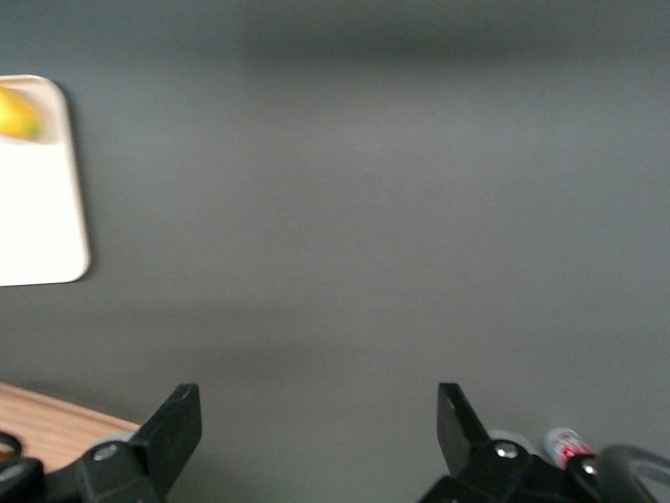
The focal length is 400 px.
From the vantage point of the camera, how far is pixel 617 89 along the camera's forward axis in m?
0.53

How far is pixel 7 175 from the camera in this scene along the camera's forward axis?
1.733 feet

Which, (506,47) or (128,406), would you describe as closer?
(506,47)

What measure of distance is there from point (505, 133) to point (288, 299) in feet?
1.21

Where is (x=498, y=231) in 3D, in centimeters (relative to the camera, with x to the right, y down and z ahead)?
(21.9, -2.9, 55.3)

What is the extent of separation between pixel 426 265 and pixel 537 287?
6.38 inches

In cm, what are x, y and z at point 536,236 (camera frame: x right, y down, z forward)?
(27.2, -2.2, 55.6)

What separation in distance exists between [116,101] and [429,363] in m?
0.55

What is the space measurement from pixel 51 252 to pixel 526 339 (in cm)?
67.1

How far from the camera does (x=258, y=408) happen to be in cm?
58.2

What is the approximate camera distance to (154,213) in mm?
541

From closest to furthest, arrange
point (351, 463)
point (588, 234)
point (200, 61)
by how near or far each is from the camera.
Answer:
point (200, 61) < point (588, 234) < point (351, 463)

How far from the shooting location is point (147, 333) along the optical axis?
0.56m

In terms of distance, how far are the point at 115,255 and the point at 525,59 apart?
60.6cm

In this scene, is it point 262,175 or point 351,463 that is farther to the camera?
point 351,463

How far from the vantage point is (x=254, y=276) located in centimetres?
55.5

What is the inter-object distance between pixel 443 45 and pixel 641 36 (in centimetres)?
26.0

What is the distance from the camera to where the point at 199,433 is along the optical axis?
0.14 meters

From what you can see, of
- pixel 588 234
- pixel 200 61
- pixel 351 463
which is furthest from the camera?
pixel 351 463

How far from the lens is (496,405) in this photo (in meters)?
0.59

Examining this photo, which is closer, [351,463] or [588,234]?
[588,234]

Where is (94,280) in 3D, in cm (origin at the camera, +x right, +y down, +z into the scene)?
(-33.7, 3.9, 55.1)

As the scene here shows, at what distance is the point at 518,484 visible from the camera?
8.3 cm
